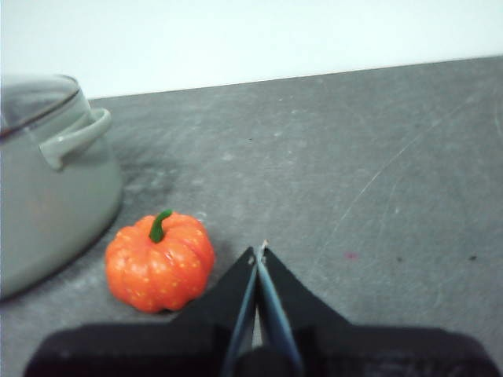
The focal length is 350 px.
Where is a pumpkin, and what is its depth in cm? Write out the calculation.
Location: (159, 263)
Endpoints: (105, 271), (214, 254)
Span in pixels = √((214 − 105)² + (271 − 254)²) = 110 px
Actual span ≈ 8.0 cm
Depth = focal length × actual span / span in pixels = 350 × 8.0 / 110 = 25.5 cm
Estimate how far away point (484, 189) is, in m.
0.333
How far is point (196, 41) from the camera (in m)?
0.740
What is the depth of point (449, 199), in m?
0.331
